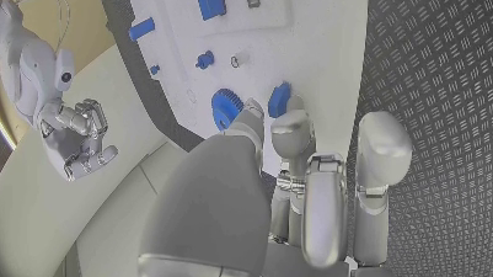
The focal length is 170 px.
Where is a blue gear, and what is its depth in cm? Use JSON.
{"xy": [226, 105], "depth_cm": 19.0}
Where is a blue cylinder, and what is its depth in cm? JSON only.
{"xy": [138, 31], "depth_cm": 16.9}
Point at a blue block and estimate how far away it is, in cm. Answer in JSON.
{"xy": [212, 3], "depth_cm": 11.0}
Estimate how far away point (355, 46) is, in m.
0.088
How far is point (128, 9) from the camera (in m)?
0.244
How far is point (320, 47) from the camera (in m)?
0.103
